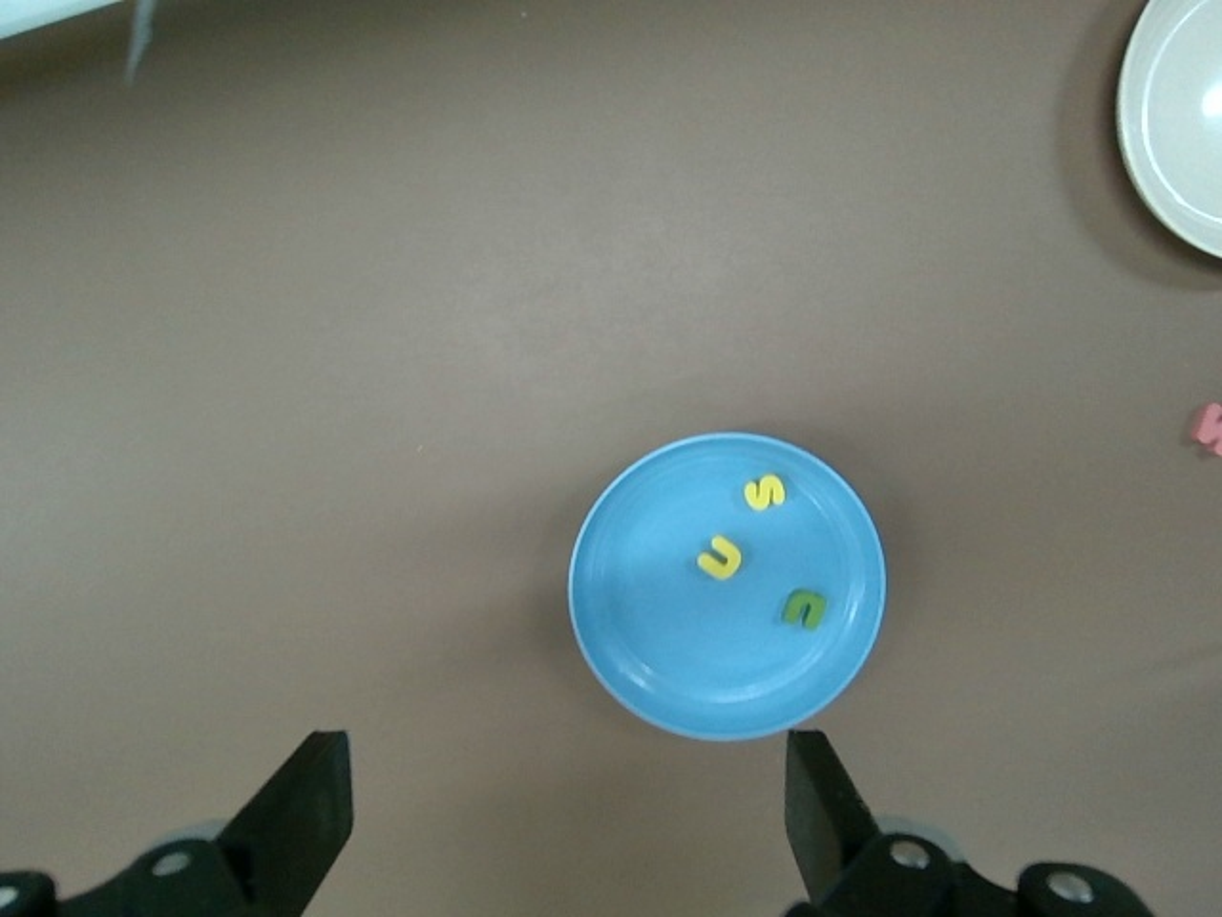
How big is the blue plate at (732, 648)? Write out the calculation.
Actual size ≈ 19.6 cm
Opposite edges: (569, 586), (884, 586)
Apparent size = 884 - 569 = 315 px
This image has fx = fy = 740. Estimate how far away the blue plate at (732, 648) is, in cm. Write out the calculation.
Depth = focal length * actual size / apparent size = 740 * 19.6 / 315 = 46.0 cm
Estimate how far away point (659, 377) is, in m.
0.466
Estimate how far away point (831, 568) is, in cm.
47.4
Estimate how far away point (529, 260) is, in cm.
45.7
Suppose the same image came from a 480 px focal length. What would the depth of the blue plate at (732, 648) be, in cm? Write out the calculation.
Depth = focal length * actual size / apparent size = 480 * 19.6 / 315 = 29.9 cm
